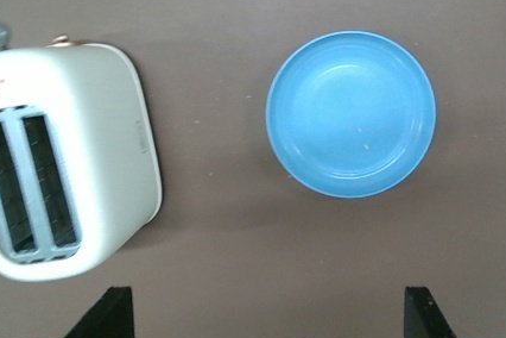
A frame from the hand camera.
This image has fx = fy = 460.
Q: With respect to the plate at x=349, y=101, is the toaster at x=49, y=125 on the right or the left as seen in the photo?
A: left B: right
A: A: left
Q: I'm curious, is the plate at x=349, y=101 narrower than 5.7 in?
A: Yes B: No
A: B: No
